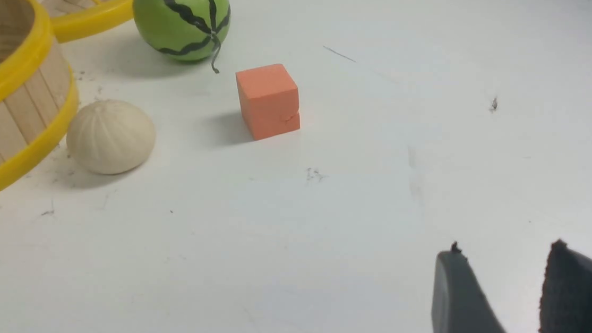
depth of the surface at x=301, y=43 43.6 cm
Quick one: the surface at x=103, y=269 nearer the lens than the surface at x=366, y=42? Yes
The surface at x=492, y=48 — depth? 41.5 cm
When you look at this picture and think about how far things are from the camera, which would you say is nearer, the surface at x=280, y=9 or the surface at x=238, y=225? The surface at x=238, y=225
Say the depth of the surface at x=371, y=40. 43.6 cm
